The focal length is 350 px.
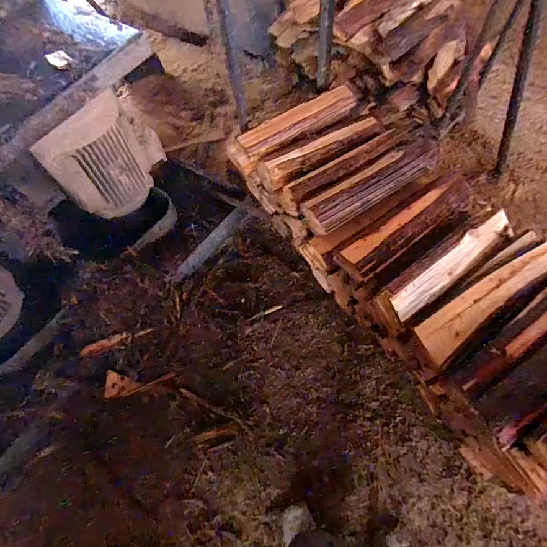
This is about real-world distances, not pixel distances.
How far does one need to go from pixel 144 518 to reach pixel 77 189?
1.216m

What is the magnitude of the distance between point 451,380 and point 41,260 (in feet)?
4.632

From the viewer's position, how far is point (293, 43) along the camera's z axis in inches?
71.75

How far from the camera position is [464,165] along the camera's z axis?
197.3cm

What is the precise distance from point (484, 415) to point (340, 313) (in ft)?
2.310

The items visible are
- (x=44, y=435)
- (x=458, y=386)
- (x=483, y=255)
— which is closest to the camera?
(x=458, y=386)

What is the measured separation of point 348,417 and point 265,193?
0.950m

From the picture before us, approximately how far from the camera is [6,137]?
84.9 cm

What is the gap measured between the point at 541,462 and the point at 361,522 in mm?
655

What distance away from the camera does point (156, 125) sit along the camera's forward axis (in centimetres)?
206.3

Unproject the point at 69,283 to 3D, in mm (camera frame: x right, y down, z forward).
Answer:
(-794, 37, 1362)

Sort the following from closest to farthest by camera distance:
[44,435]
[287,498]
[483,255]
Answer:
[483,255], [287,498], [44,435]

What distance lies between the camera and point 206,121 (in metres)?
2.148

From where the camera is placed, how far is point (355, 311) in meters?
1.260

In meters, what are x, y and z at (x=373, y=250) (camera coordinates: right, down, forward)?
(0.320, -0.074, 1.120)

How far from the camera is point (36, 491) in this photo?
4.157 ft

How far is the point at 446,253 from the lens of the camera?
104.9 cm

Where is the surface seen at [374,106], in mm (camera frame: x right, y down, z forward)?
(514, -852, 1788)

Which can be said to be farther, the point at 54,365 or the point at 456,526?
the point at 54,365

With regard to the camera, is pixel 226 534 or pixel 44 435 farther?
pixel 44 435

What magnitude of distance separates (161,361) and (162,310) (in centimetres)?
20.9

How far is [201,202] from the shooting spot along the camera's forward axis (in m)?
1.837

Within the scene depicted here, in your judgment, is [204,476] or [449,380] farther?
[204,476]
